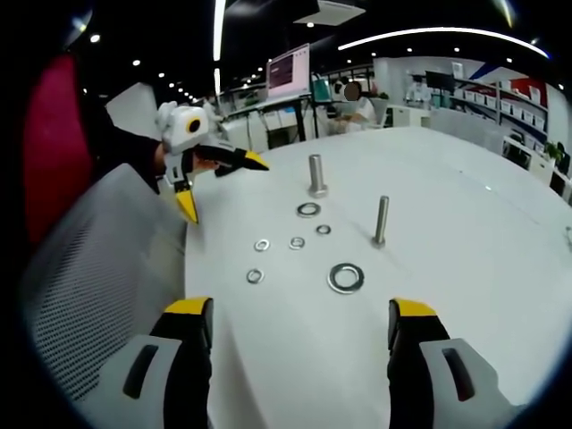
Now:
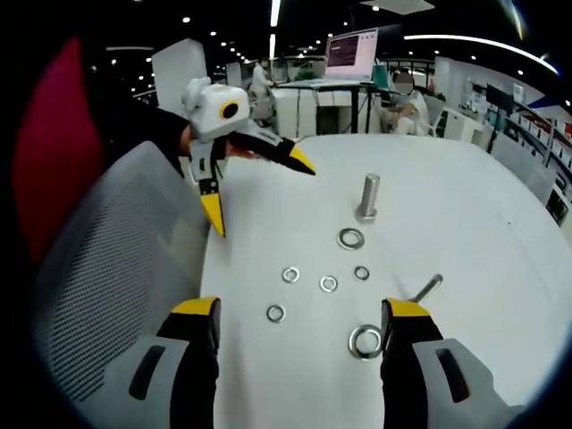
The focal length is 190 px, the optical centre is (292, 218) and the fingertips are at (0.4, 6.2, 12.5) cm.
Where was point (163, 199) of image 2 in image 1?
[141, 215]
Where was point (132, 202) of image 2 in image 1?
[114, 217]
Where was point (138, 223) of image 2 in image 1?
[119, 238]
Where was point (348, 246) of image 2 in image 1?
[307, 214]
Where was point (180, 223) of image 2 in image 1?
[157, 239]
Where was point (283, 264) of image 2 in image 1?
[254, 238]
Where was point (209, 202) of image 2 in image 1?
[183, 197]
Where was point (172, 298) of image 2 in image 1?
[157, 304]
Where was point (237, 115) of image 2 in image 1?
[200, 130]
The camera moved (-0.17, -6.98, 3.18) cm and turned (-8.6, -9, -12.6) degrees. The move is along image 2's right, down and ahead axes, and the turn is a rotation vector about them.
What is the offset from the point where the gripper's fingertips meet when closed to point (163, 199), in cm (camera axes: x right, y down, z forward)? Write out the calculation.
Same point in image 1: (141, 215)
Lens distortion: too large to triangulate
Depth by eye ≈ 20.9 cm
Right of the camera ≈ -17.1 cm
Down from the camera ≈ -2.6 cm
From the fingertips = (right, down, depth) - fingertips = (-17.1, -2.6, 20.9) - (0.4, 6.2, 12.5) = (-17.5, -8.8, 8.4) cm
Between the fingers? no
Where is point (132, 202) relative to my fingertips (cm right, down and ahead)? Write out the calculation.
Same point in image 1: (114, 217)
Lens distortion: too large to triangulate
Depth by eye ≈ 15.5 cm
Right of the camera ≈ -17.7 cm
Down from the camera ≈ -1.8 cm
From the fingertips = (right, down, depth) - fingertips = (-17.7, -1.8, 15.5) - (0.4, 6.2, 12.5) = (-18.1, -8.0, 3.0) cm
Between the fingers? no
